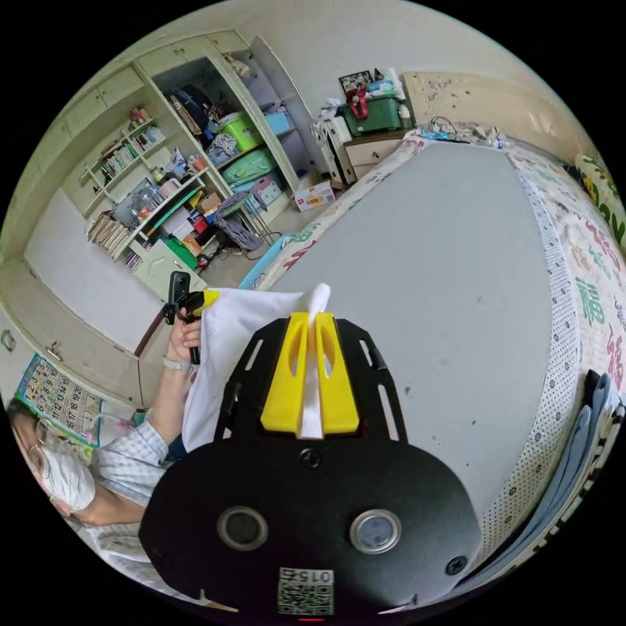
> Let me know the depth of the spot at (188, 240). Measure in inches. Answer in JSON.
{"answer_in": 72.0}
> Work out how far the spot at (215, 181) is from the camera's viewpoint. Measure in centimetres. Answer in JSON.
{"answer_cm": 152.7}
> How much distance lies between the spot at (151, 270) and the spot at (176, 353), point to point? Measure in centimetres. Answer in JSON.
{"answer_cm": 187.8}
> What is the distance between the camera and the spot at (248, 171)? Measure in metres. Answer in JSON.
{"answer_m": 1.718}
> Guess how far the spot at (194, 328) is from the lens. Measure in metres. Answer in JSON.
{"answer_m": 0.334}
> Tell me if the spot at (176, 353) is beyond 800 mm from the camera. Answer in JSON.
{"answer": false}
